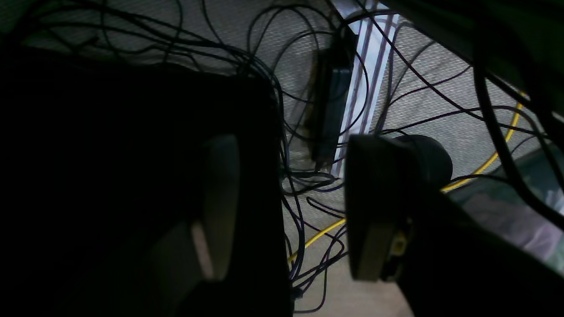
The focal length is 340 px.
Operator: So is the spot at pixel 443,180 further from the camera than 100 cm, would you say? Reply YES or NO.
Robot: NO.
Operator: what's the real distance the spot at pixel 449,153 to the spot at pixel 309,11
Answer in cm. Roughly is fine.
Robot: 48 cm.
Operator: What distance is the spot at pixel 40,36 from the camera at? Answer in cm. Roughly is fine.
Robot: 60 cm.
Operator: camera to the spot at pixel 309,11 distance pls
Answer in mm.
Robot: 589 mm.
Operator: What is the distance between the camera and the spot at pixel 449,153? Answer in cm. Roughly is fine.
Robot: 81 cm.
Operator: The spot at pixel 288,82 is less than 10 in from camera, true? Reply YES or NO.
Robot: NO.
